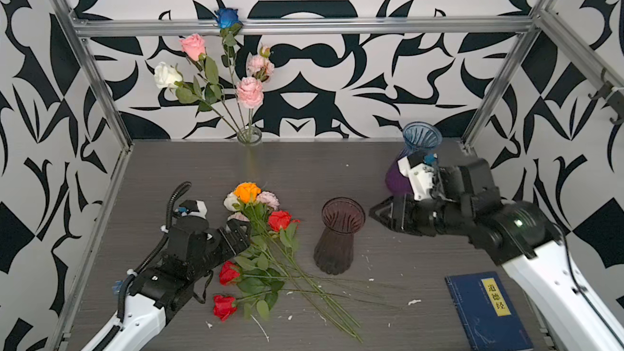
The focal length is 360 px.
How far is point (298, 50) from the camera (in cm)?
103.0
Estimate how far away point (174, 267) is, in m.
0.614
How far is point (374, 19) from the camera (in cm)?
96.4
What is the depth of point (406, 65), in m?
1.080
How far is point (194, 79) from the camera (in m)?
0.820
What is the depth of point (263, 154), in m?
1.052
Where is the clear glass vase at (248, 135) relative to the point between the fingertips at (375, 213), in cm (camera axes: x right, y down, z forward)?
-27.4, -18.7, 29.3
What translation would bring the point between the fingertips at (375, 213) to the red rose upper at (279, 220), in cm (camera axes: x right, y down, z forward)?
-19.0, 4.6, 27.2
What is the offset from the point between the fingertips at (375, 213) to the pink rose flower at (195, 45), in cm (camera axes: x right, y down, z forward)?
-38.4, -37.7, 13.6
